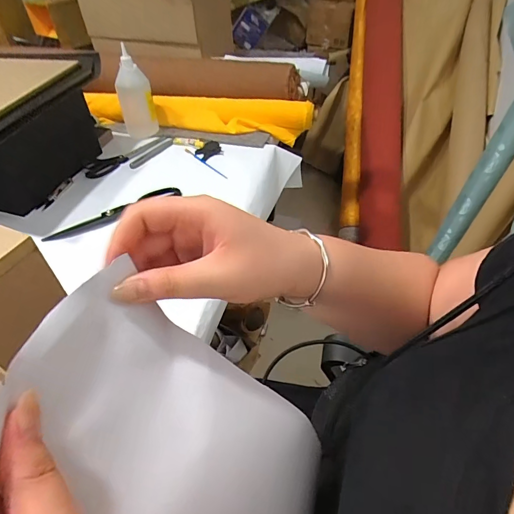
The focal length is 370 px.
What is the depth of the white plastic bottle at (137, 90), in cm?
88.8
